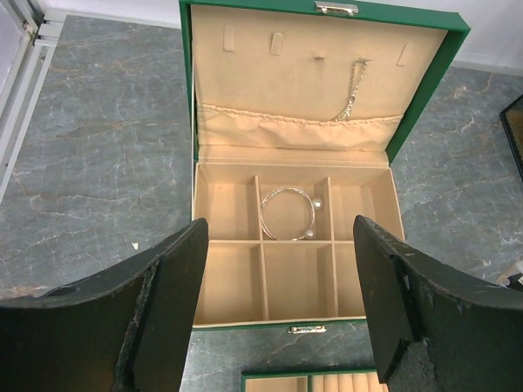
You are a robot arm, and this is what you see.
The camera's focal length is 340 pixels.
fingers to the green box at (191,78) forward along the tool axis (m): 0.17
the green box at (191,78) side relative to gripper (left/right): left
